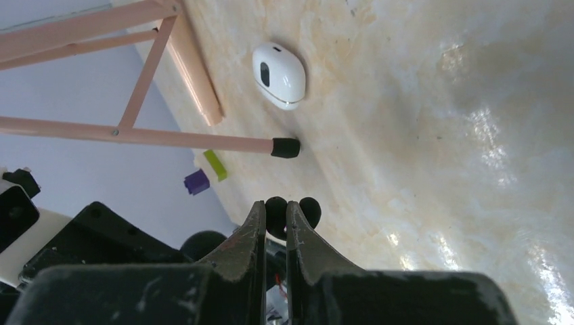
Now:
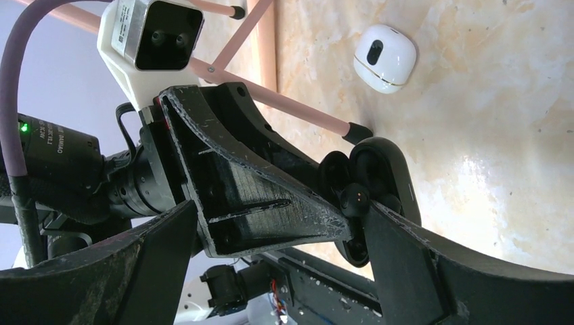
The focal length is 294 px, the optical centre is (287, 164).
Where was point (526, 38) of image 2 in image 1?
[380, 48]
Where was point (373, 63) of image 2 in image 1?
[267, 85]
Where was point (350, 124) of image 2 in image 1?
[274, 140]
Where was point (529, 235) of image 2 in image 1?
[439, 231]
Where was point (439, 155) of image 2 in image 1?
[354, 160]
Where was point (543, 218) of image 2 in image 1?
[444, 216]
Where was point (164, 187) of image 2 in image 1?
hidden
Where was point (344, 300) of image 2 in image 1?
hidden
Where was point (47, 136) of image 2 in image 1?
moved
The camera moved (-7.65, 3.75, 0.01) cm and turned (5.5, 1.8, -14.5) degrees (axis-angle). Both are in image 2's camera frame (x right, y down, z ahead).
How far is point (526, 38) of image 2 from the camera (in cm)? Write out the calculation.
In image 1: (380, 48)
Lens distortion: small
Without the rotation = (380, 48) rotated by (-5.5, -1.8, 14.5) degrees = (389, 105)
Parallax in x = 389 - 526 = -137 px
Pixels from centre = 389 - 287 = 102 px
Depth = (focal length * move right - pixels from centre * move ahead) / parallax = (294 * (-7.65) - 102 * 0.01) / (-137) = (-2249.1 - 1.02) / (-137) = -2250.12 / (-137) = 16.4 cm
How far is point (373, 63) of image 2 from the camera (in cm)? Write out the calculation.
In image 1: (267, 85)
Lens distortion: small
Without the rotation = (267, 85) rotated by (-5.5, -1.8, 14.5) degrees = (275, 111)
Parallax in x = 275 - 373 = -98 px
Pixels from centre = 275 - 287 = -12 px
Depth = (focal length * move right - pixels from centre * move ahead) / parallax = (294 * (-7.65) - (-12) * 0.01) / (-98) = (-2249.1 - (-0.12)) / (-98) = -2248.98 / (-98) = 22.9 cm
